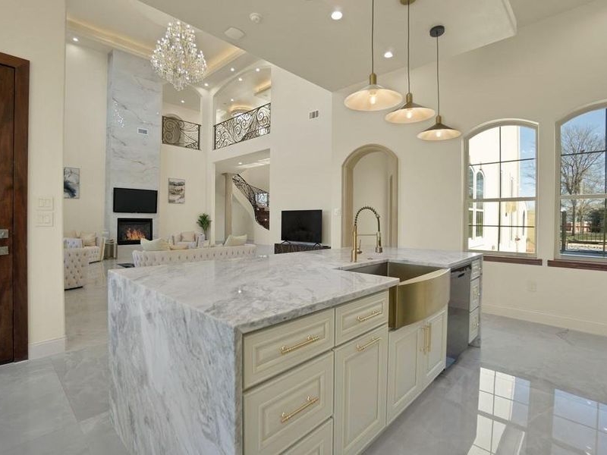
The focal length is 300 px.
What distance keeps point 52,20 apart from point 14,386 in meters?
3.17

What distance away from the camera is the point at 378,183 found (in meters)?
7.22

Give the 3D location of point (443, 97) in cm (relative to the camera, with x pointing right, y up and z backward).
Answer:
(217, 202, -470)

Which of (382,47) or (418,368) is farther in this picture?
(382,47)

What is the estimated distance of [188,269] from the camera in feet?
6.45

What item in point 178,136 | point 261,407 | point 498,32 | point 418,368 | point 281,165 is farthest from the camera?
point 178,136

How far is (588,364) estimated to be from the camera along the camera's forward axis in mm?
2771

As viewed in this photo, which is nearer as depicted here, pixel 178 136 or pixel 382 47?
pixel 382 47

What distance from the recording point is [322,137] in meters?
7.49

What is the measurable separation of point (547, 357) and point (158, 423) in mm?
3377

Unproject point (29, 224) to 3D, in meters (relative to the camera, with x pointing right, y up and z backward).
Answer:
(-2.47, 0.02, -2.72)

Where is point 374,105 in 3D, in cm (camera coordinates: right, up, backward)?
(62, 107, -265)

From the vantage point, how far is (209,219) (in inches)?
454

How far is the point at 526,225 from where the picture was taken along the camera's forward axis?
4.21 meters

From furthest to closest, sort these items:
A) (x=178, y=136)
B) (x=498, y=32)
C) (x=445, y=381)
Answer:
1. (x=178, y=136)
2. (x=498, y=32)
3. (x=445, y=381)

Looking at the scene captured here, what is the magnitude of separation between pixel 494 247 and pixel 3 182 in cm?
575

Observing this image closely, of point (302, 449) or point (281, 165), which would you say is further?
point (281, 165)

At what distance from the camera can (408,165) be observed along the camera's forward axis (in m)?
5.09

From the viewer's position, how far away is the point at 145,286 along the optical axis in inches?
58.5

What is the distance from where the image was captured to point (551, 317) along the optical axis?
381 centimetres

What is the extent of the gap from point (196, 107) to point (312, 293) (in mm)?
12933

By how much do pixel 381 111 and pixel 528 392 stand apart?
15.1 ft

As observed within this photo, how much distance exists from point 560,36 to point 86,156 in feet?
36.1
